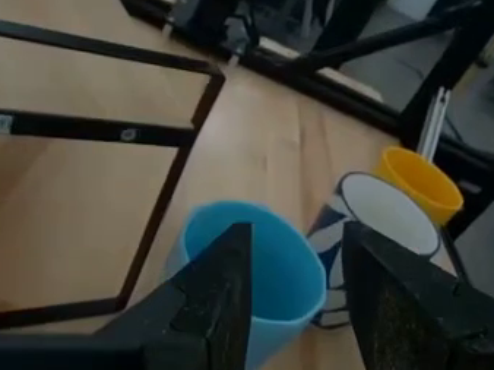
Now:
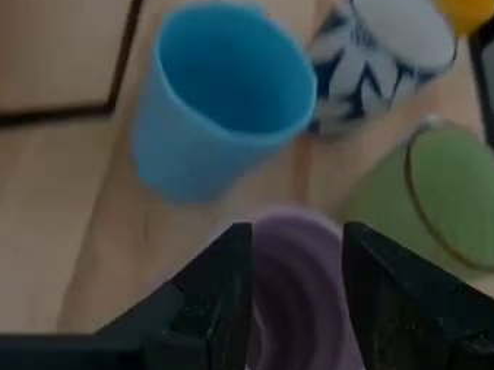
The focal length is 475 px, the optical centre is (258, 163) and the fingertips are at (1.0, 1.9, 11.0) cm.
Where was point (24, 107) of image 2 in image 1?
[39, 305]
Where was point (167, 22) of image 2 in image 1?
[191, 216]
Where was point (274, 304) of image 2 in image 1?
out of view
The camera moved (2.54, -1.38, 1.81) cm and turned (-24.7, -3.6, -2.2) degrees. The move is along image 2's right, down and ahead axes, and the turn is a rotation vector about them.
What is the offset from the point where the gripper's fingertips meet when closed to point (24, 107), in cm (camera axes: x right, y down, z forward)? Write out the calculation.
Match in image 1: (39, 305)
Lens distortion: small
Corrected for the turn = (39, 305) rotated by (24.7, 3.6, 2.2) degrees = (79, 87)
Disparity in x = 79 - 24 = 55 px
Pixels from centre = 79 - 258 = -179 px
Depth = (focal length · move right - pixels from centre · move ahead) / disparity = (475 · 2.54 - (-179) · 1.81) / 55 = (1206.5 - (-323.99)) / 55 = 1530.49 / 55 = 27.8 cm
Right of the camera ≈ -13.9 cm
Down from the camera ≈ -3.3 cm
From the fingertips = (right, down, depth) - fingertips = (-13.9, -3.3, 27.8) - (1.0, 1.9, 11.0) = (-14.9, -5.2, 16.8) cm
Would closing now pinch that exact spot? no
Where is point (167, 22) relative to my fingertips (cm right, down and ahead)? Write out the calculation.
Match in image 1: (191, 216)
Lens distortion: small
Corrected for the turn = (191, 216) rotated by (24.7, 3.6, 2.2) degrees = (221, 4)
Disparity in x = 221 - 167 = 54 px
Pixels from centre = 221 - 258 = -37 px
Depth = (focal length · move right - pixels from centre · move ahead) / disparity = (475 · 2.54 - (-37) · 1.81) / 54 = (1206.5 - (-66.97)) / 54 = 1273.47 / 54 = 23.6 cm
Right of the camera = (x - centre x) · depth / focal length = (167 - 258) · 23.6 / 475 = -4.5 cm
Down from the camera = (y - centre y) · depth / focal length = (22 - 163) · 23.6 / 475 = -7.0 cm
From the fingertips = (right, down, depth) - fingertips = (-4.5, -7.0, 23.6) - (1.0, 1.9, 11.0) = (-5.5, -8.9, 12.6) cm
Would closing now pinch that exact spot? no
